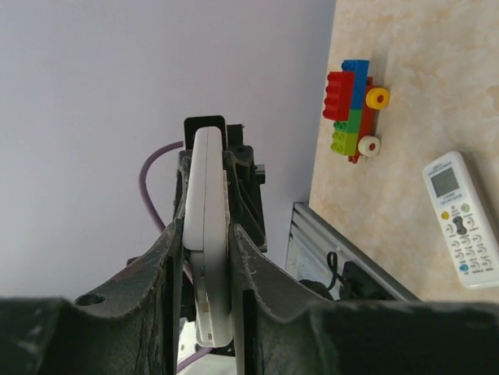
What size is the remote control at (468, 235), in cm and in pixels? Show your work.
Physical size ≈ 13.0 cm
Endpoints: (437, 158), (489, 287)
Apparent size = sqrt((489 - 437)^2 + (287 - 158)^2) = 139 px
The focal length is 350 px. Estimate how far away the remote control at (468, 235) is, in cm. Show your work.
Depth = focal length * physical size / apparent size = 350 * 13.0 / 139 = 32.7 cm
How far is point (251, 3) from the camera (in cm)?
60.3
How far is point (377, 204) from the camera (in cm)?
49.5
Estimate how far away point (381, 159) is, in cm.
48.2
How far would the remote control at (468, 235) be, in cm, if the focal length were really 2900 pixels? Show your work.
Depth = focal length * physical size / apparent size = 2900 * 13.0 / 139 = 271.2 cm
